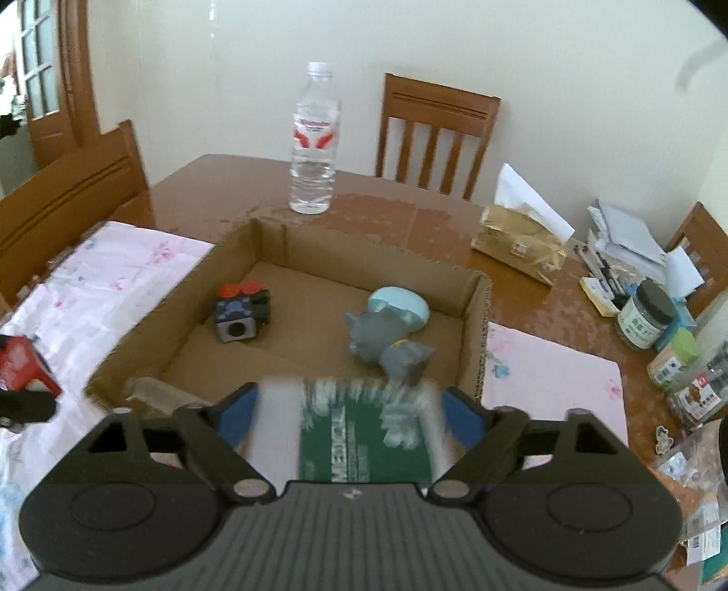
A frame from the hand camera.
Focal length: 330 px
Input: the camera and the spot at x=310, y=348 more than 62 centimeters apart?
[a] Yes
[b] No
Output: [b]
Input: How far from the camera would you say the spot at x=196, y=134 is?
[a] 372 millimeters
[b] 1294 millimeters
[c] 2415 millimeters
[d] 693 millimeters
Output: [b]
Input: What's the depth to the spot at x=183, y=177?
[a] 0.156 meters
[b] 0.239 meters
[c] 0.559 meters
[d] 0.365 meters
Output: [c]
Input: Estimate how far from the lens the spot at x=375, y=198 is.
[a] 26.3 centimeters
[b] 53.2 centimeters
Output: [b]
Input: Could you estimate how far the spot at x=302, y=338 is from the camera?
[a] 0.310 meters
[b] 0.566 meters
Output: [a]
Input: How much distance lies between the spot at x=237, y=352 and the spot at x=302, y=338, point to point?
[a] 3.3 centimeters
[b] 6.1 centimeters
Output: [b]
